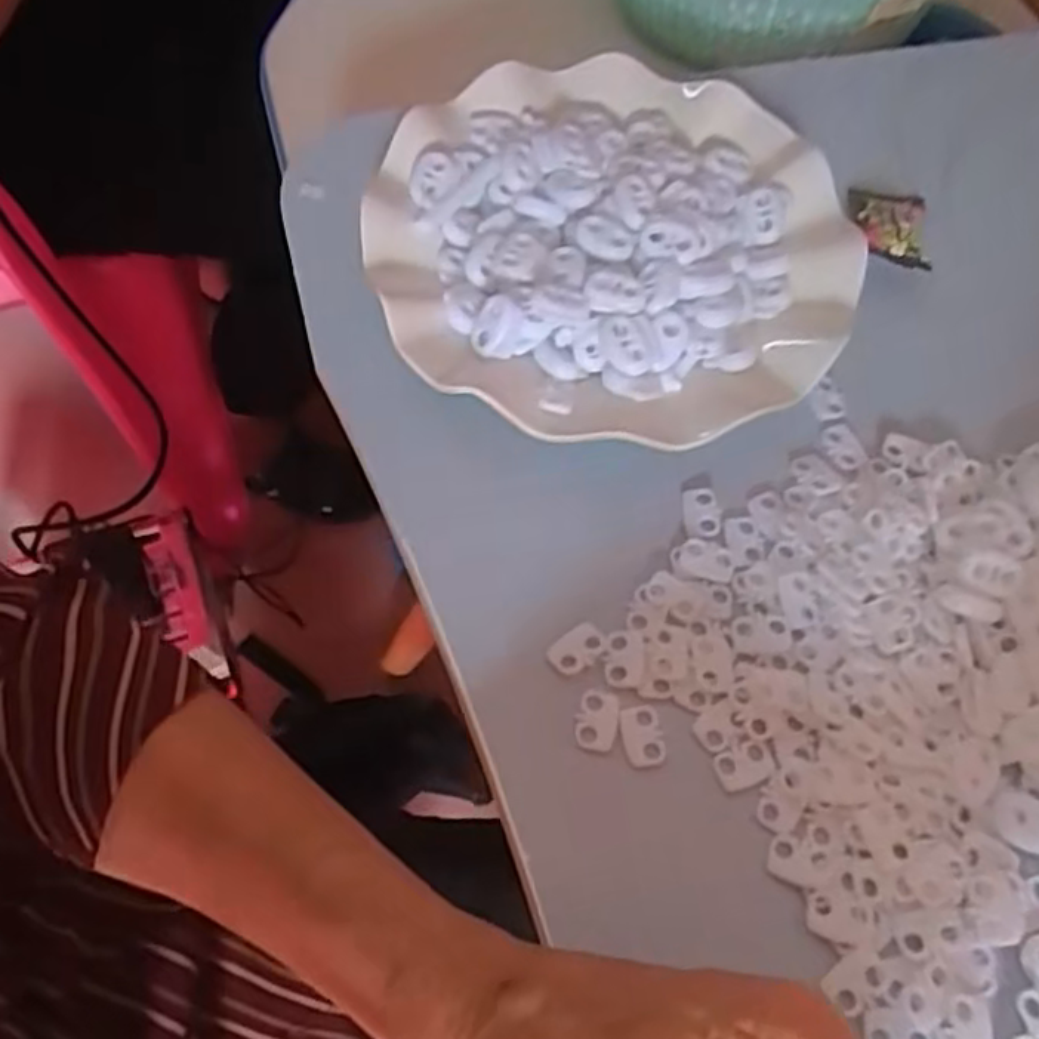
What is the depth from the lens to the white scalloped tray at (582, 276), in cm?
35.2
